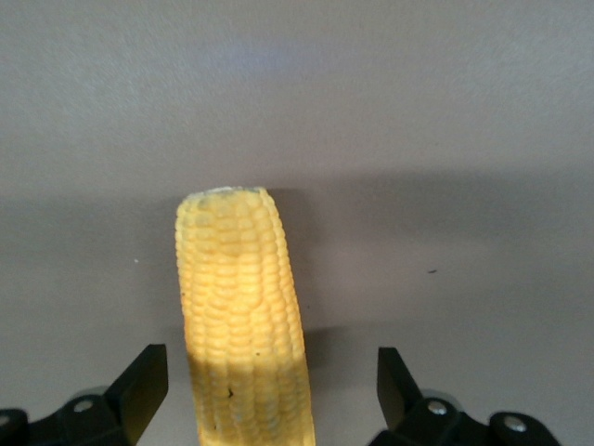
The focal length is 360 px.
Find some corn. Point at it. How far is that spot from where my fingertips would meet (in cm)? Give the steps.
Where the fingertips would meet: pixel (275, 355), depth ≈ 16.4 cm
Corn: pixel (242, 321), depth ≈ 12.3 cm
Forward = object depth − fingertip depth = 12.3 − 16.4 = -4.1 cm
Right of the fingertips ≈ -0.9 cm
Down from the fingertips ≈ -2.7 cm
Total distance = √(forward² + right² + down²) = √((-4.1)² + (-0.9)² + (-2.7)²) = 5.0 cm
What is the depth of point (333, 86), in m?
0.148
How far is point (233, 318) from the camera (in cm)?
12.3
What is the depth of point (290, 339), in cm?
13.2
